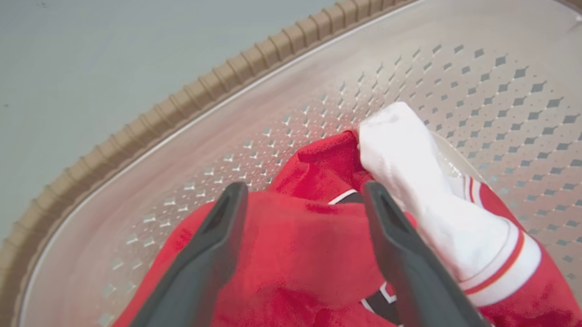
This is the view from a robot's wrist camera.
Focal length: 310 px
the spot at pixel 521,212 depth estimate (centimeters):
20.0
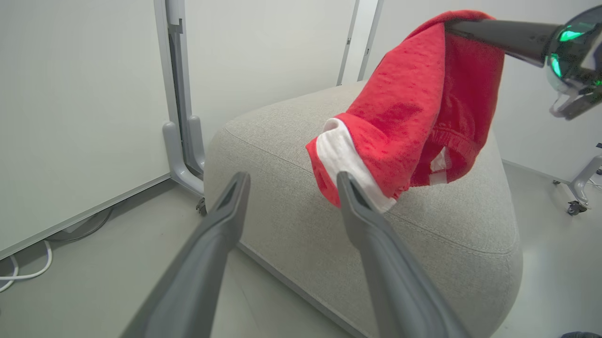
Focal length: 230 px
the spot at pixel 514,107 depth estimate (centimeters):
103.7
